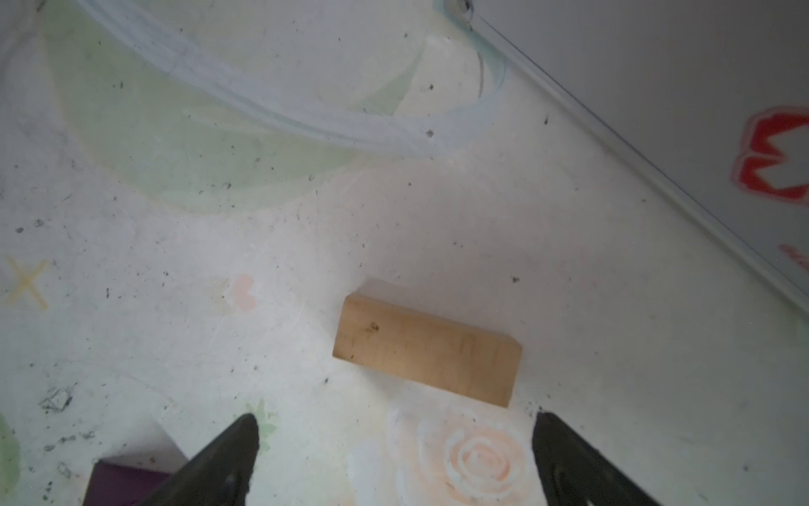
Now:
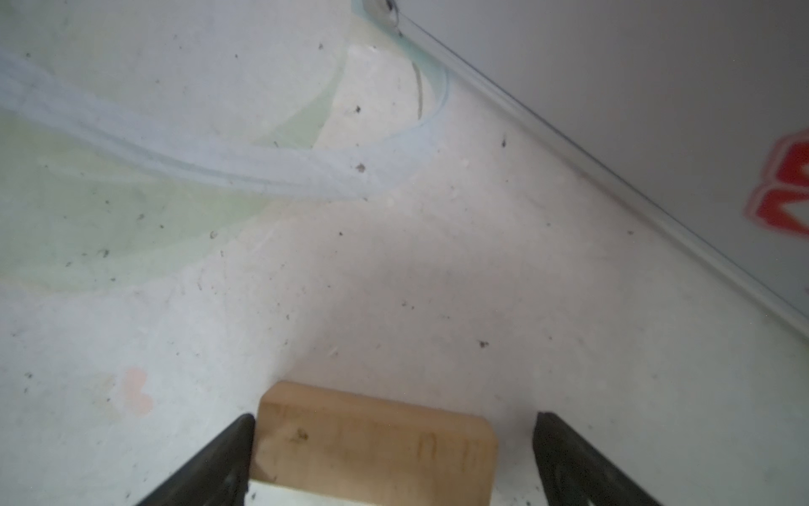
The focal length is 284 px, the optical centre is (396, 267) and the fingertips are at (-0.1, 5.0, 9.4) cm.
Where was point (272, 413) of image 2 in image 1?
[353, 309]
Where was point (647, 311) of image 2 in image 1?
[651, 264]
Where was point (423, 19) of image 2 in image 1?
[493, 18]
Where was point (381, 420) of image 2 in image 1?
[435, 322]
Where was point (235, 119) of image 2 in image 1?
[334, 89]
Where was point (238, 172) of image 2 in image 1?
[334, 130]
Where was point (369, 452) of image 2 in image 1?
[423, 344]
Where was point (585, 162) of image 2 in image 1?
[612, 140]
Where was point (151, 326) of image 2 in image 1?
[259, 244]
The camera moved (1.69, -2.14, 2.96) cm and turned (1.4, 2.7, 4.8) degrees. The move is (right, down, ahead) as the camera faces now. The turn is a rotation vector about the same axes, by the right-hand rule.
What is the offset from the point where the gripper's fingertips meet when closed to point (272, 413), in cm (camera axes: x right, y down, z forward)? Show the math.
Match in image 1: (353, 309)
Lens distortion: small
Without the rotation = (353, 309) rotated by (-1.4, -2.7, -4.8) degrees = (343, 321)
Parallax in y = 321 - 413 = -92 px
Pixels from centre = 321 - 267 = 54 px
Depth = (focal length * move down - pixels from centre * move ahead) / parallax = (284 * (-2.14) - 54 * 2.96) / (-92) = (-607.76 - 159.84) / (-92) = -767.6 / (-92) = 8.3 cm
Right of the camera: about -3.6 cm
Down from the camera: about 4.0 cm
Offset = (right, down, depth) - fingertips = (-3.6, 4.0, 8.3) - (-0.1, 5.0, 9.4) = (-3.5, -1.0, -1.1) cm
Between the fingers? maybe
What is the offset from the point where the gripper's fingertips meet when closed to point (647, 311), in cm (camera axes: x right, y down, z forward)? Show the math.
Match in image 1: (651, 264)
Lens distortion: small
Without the rotation = (651, 264) rotated by (-1.4, -2.7, -4.8) degrees = (627, 251)
Parallax in y = 251 - 311 = -60 px
Pixels from centre = 251 - 267 = -16 px
Depth = (focal length * move down - pixels from centre * move ahead) / parallax = (284 * (-2.14) - (-16) * 2.96) / (-60) = (-607.76 - (-47.36)) / (-60) = -560.4 / (-60) = 9.3 cm
Right of the camera: about 8.3 cm
Down from the camera: about 1.3 cm
Offset = (right, down, depth) - fingertips = (8.3, 1.3, 9.3) - (-0.1, 5.0, 9.4) = (8.4, -3.7, -0.1) cm
Between the fingers? no
